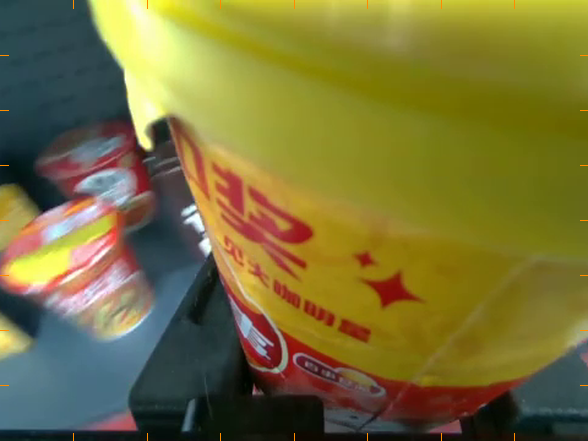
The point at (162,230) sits 466 mm from the camera.
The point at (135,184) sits 434 mm from the camera.
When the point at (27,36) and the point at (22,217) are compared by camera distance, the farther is the point at (22,217).
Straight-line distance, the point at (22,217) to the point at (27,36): 189 mm.
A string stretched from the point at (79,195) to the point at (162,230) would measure 92 mm.
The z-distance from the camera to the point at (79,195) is 414 mm.
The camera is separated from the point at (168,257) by 437 mm.
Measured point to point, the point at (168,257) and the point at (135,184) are 85 mm apart.
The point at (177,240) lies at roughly 454 mm from the camera.
